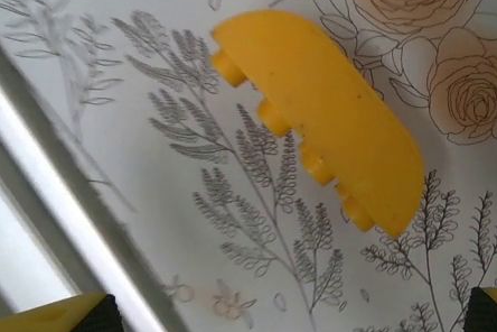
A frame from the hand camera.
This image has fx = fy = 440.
[request] What's the end-to-end length of the curved orange lego at pixel (320, 135) (cm)?
[reply] 6.0 cm
[request] Looking at this photo, what's the depth of the curved orange lego at pixel (320, 135) (cm)?
[reply] 9.9 cm
[request] would the curved orange lego at pixel (320, 135) be more than 5 cm across
[reply] no
